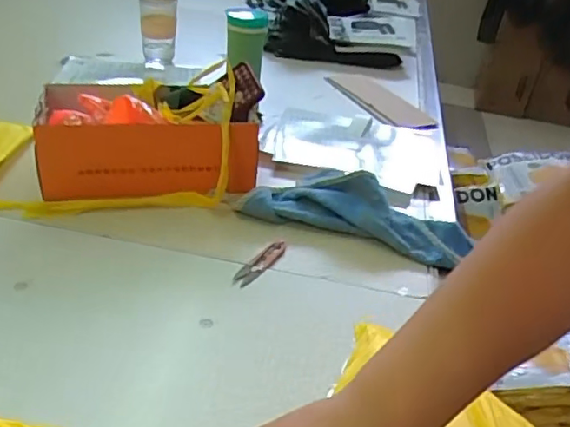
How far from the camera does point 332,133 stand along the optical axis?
1.170 metres

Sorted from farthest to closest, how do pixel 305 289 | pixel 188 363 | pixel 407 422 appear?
pixel 305 289
pixel 188 363
pixel 407 422

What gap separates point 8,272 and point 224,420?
31.1 cm

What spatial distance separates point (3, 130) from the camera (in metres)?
0.895

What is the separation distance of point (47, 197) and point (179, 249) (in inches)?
8.64

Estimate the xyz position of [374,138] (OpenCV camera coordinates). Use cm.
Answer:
(18.6, -15.7, 116.9)

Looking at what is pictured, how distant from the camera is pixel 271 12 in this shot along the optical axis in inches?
75.19

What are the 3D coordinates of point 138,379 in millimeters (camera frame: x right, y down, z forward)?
(-142, 161, 539)

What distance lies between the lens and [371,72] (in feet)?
4.954

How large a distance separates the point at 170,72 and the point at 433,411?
1097mm

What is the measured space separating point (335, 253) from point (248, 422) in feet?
0.965

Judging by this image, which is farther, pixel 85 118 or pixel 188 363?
pixel 85 118

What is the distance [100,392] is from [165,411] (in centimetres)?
6.4

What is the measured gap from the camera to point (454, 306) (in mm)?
363

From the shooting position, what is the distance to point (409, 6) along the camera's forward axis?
7.898 ft

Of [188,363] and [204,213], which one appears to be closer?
[188,363]

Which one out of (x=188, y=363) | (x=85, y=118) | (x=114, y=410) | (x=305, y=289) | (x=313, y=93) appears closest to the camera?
(x=114, y=410)

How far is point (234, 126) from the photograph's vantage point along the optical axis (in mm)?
800

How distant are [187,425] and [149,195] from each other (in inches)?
15.82

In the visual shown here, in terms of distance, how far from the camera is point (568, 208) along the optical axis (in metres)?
0.354

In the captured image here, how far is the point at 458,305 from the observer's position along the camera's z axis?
1.188 ft

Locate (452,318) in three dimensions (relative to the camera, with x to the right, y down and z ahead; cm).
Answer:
(10.8, 6.8, 36.0)

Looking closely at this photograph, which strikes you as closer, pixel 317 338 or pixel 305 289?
pixel 317 338
